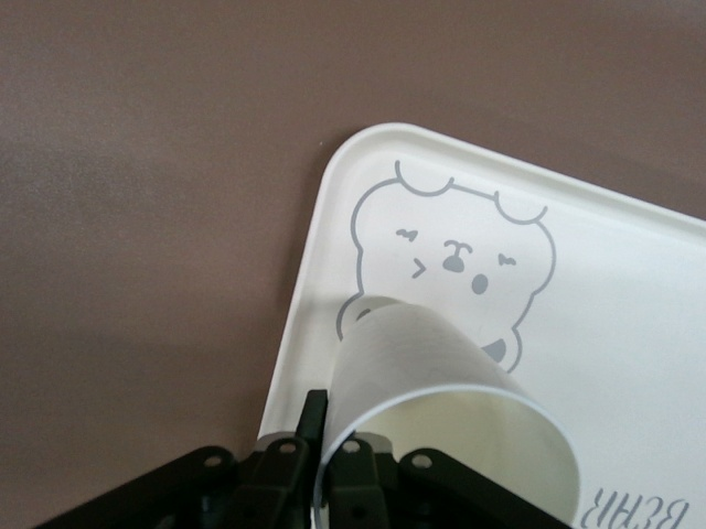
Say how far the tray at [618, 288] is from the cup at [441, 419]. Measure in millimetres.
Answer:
Roughly 114 mm.
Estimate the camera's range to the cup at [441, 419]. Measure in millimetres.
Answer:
Estimated at 194 mm.
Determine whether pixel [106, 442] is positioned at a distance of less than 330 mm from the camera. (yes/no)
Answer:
Yes.
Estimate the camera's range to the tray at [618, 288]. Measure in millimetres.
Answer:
It's roughly 217 mm from the lens.
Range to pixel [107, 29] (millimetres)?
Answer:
Approximately 168 mm.
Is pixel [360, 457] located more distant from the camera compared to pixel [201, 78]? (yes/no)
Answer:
No.
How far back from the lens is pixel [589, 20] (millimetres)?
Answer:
About 202 mm.
